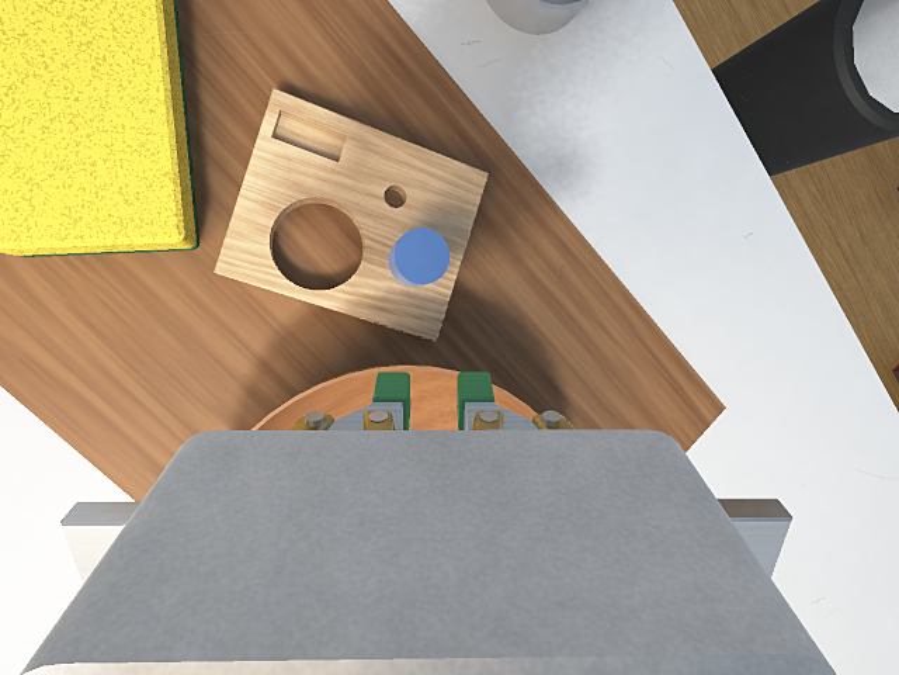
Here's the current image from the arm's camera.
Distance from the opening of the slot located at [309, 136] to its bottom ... 0.6 centimetres
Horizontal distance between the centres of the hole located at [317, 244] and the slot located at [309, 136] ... 4.6 centimetres
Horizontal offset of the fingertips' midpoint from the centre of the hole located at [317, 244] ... 6.2 centimetres
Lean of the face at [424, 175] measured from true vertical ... 90°
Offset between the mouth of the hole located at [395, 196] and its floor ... 1.1 centimetres
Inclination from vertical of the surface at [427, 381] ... 29°
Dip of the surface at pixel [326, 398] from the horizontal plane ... 57°
